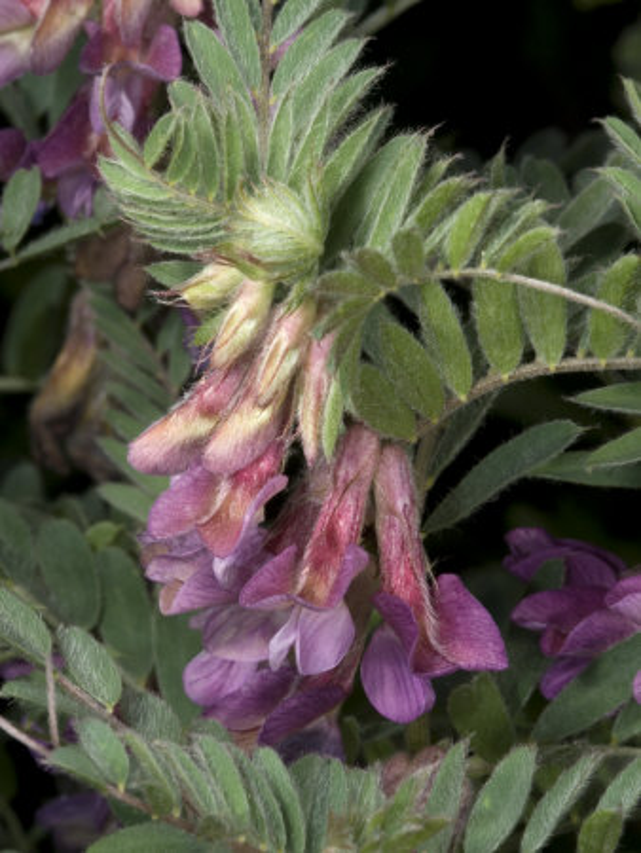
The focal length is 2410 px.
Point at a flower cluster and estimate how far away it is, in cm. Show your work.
Position in the image: (304, 548)
Endpoints: (190, 287), (395, 719)
Span in the image = √((395 − 190)² + (719 − 287)²) = 478 px
Real span ≈ 4.1 cm
Distance = focal length × real span / span in the image = 2410 × 4.1 / 478 = 20.7 cm
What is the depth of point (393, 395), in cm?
20.8
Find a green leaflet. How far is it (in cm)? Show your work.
Position in the image: (503, 471)
Endpoints: (425, 526), (573, 423)
Span in the image = √((573 − 425)² + (526 − 423)²) = 180 px
Real span ≈ 1.7 cm
Distance = focal length × real span / span in the image = 2410 × 1.7 / 180 = 22.8 cm
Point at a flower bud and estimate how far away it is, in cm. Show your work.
Position in the image: (313, 395)
Endpoints: (308, 463), (325, 336)
Span in the image = √((325 − 308)² + (463 − 336)²) = 128 px
Real span ≈ 1.1 cm
Distance = focal length × real span / span in the image = 2410 × 1.1 / 128 = 20.7 cm
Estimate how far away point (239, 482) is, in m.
0.205
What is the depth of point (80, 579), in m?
0.249
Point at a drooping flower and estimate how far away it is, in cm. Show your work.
Position in the image: (418, 609)
Endpoints: (393, 446), (431, 706)
Span in the image = √((431 − 393)² + (706 − 446)²) = 263 px
Real span ≈ 2.2 cm
Distance = focal length × real span / span in the image = 2410 × 2.2 / 263 = 20.2 cm
